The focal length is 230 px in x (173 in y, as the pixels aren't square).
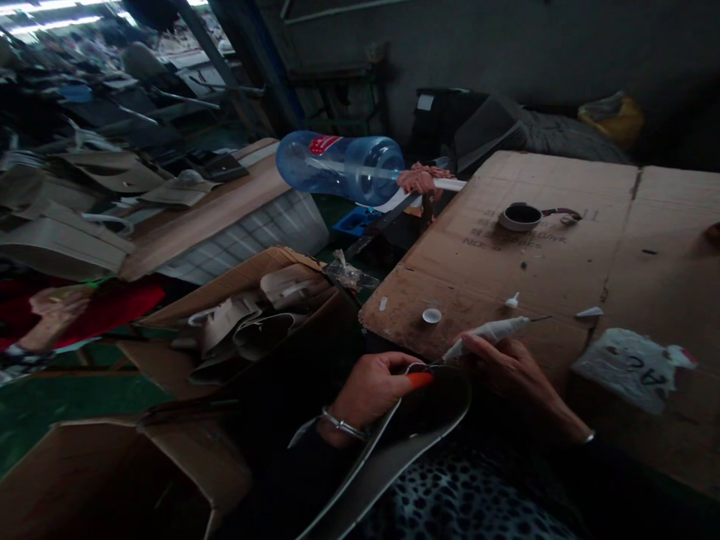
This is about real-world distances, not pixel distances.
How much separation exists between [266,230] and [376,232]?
666mm

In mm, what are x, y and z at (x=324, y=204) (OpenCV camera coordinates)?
(-259, -655, 1788)

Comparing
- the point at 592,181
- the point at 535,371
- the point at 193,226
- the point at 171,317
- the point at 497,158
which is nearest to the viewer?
the point at 535,371

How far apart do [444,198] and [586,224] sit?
1.300 feet

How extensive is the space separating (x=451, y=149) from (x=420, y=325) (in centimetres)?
105.2

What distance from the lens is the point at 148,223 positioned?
1.026 metres

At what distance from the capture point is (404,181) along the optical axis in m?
0.653

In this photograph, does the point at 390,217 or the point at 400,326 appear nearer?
the point at 400,326

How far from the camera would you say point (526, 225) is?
0.439 metres

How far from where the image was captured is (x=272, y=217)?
1.043m

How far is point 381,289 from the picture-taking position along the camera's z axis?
1.474ft

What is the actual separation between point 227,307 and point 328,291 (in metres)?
0.385

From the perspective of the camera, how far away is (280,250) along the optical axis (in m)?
1.039

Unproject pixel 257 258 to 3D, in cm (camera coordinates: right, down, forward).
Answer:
(-42.5, -6.6, 103.2)

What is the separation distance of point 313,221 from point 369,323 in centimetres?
96.5

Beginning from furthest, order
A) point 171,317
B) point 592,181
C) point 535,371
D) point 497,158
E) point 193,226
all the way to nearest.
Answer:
point 171,317
point 193,226
point 497,158
point 592,181
point 535,371

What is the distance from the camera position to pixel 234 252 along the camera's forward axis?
3.321ft

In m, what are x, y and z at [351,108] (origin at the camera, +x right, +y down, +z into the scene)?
(-0.047, -1.380, 1.495)

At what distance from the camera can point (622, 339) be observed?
0.879 feet

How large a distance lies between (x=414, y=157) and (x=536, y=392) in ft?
5.875

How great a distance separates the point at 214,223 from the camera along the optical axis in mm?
884

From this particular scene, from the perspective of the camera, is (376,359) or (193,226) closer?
(376,359)

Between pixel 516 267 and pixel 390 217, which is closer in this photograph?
pixel 516 267
